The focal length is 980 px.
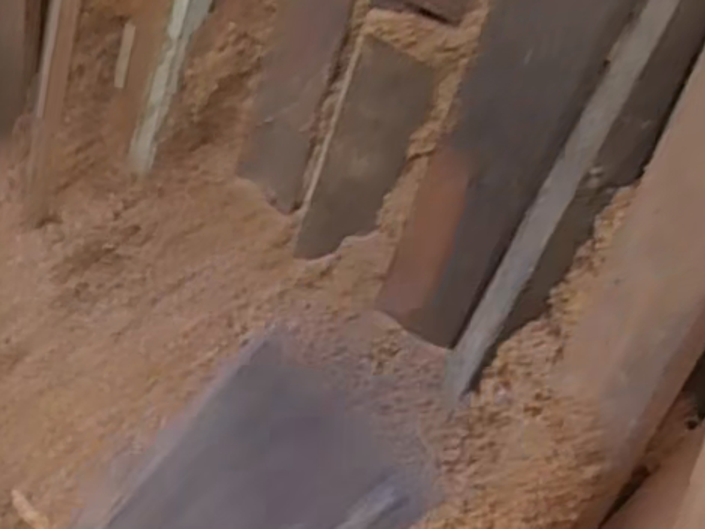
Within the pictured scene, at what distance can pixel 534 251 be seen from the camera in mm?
958

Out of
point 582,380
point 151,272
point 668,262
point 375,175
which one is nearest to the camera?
point 668,262

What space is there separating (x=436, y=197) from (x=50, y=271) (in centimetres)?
59.5

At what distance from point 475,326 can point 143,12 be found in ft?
1.803

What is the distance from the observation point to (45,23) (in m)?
1.276

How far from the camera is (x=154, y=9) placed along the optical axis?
1.167 metres

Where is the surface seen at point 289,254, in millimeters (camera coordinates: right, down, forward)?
(-77, -12, 1200)

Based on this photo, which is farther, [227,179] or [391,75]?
[227,179]

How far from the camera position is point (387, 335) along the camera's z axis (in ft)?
3.702

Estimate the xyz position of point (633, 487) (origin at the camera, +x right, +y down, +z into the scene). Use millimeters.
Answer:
(273, 217, 967)

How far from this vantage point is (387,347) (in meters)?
1.128

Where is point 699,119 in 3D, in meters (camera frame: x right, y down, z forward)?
(0.274, -0.115, 0.788)

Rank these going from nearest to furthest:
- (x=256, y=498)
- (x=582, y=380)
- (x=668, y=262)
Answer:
(x=256, y=498) < (x=668, y=262) < (x=582, y=380)

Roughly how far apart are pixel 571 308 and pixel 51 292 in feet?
2.398

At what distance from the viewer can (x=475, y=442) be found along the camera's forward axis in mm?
1041

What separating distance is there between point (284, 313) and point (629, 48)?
1.785 ft

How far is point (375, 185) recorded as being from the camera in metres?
1.091

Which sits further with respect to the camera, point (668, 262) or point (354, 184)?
point (354, 184)

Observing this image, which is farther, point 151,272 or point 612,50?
point 151,272

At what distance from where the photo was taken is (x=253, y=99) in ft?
3.895

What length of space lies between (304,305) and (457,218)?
10.00 inches

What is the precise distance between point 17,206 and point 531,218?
2.467 feet

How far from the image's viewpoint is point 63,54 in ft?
4.057
